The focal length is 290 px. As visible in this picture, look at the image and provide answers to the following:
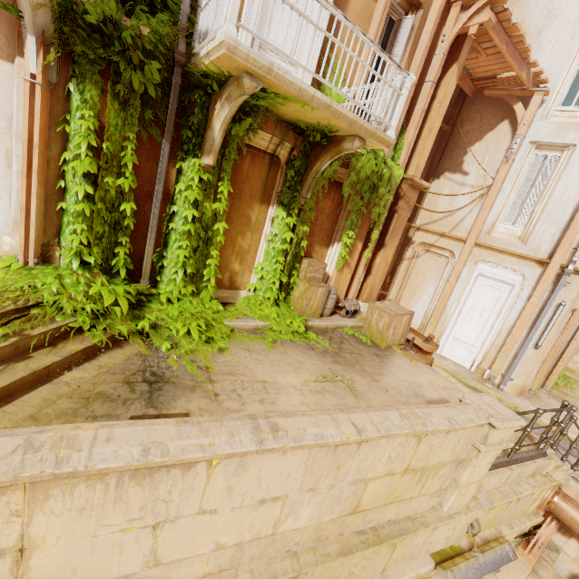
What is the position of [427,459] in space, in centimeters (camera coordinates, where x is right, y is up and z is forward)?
(156, -192, 328)

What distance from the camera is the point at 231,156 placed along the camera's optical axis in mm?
5789

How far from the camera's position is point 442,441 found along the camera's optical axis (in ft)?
10.7

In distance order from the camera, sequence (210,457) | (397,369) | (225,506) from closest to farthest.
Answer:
(210,457)
(225,506)
(397,369)

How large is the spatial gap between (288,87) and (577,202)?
10252 millimetres

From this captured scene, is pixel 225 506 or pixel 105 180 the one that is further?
pixel 105 180

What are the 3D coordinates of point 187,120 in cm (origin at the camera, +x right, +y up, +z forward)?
(-183, 303, 521)

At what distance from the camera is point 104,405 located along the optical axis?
3.49m

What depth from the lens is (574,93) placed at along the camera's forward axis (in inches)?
370

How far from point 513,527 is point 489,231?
9127 mm

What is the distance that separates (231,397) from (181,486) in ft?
7.32

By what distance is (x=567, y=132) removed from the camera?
30.2ft

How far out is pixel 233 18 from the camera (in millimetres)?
3621

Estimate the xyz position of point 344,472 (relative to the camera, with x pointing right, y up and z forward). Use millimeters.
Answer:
(517, -1722, 2734)

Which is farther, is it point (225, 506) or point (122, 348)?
point (122, 348)

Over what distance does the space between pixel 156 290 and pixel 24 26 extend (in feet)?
13.4

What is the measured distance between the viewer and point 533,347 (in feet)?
31.7

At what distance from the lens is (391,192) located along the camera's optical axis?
8039 mm

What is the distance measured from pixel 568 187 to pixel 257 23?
1075 cm

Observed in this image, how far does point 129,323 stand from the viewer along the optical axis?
493 centimetres

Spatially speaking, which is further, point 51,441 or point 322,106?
point 322,106

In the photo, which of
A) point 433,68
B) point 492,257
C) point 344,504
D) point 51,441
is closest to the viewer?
point 51,441

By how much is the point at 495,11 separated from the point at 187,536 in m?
11.8
